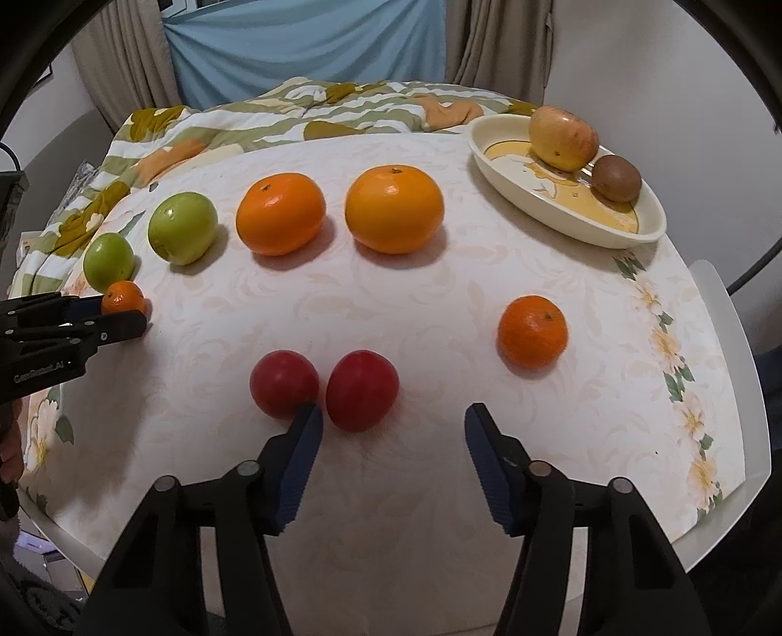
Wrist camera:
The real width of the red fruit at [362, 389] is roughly 0.027 m.
